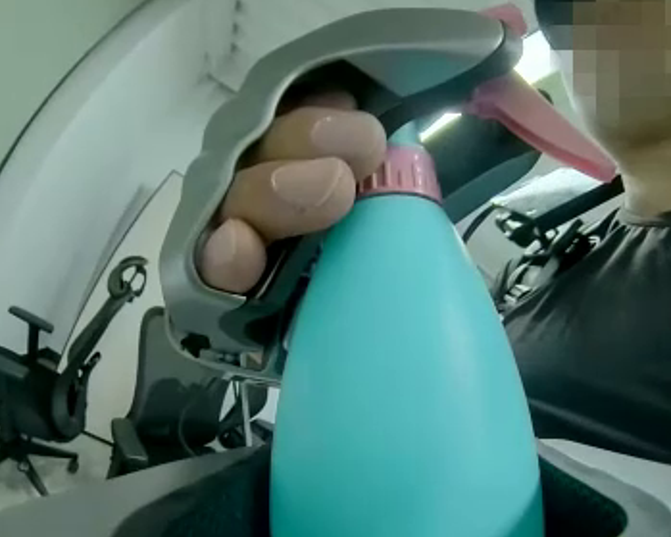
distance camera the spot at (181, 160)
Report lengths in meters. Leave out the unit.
2.45

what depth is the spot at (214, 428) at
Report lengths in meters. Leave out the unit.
1.41

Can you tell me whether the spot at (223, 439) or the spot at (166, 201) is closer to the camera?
spot at (223, 439)

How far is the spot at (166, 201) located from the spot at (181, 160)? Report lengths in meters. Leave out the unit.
0.55

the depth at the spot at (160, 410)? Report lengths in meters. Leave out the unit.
1.20

